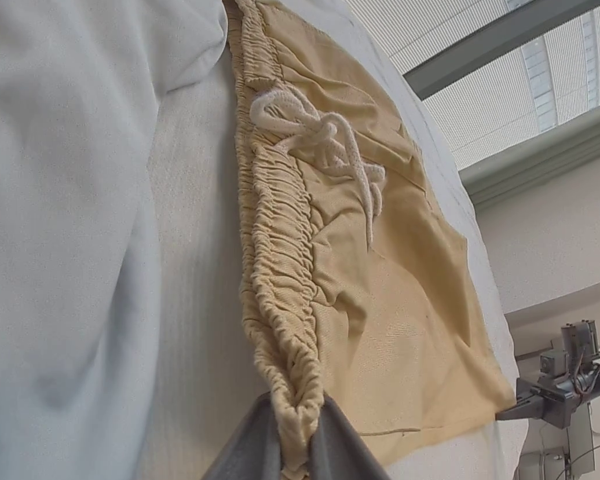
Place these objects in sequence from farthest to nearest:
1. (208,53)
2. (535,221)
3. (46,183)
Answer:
(535,221) → (208,53) → (46,183)

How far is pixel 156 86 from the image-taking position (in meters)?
0.11

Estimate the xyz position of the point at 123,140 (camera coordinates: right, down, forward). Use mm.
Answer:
(-52, -29, 78)

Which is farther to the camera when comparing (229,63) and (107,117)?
(229,63)

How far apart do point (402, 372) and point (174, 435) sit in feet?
0.51

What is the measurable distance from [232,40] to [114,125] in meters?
0.15

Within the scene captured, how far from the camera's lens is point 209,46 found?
0.13 meters

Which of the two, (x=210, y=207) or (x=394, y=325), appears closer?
(x=210, y=207)

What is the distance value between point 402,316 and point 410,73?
4.888 feet

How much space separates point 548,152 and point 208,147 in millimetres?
2199

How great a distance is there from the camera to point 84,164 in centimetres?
6.5

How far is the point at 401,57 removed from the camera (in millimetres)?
1268

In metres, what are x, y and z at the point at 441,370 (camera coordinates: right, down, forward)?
(0.125, 0.114, 0.239)

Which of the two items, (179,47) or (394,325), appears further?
(394,325)

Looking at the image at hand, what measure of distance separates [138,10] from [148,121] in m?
0.05

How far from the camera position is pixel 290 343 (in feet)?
0.30

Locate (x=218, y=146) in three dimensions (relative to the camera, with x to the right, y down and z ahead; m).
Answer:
(-0.044, -0.050, 0.154)

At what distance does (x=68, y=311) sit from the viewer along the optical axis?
0.191ft

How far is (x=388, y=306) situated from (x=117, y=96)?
0.20m

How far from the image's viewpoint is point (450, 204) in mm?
726

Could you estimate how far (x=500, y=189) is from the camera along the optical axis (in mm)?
1843

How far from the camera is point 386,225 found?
25.0 centimetres

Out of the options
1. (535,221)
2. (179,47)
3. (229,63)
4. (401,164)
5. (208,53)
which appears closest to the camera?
(179,47)
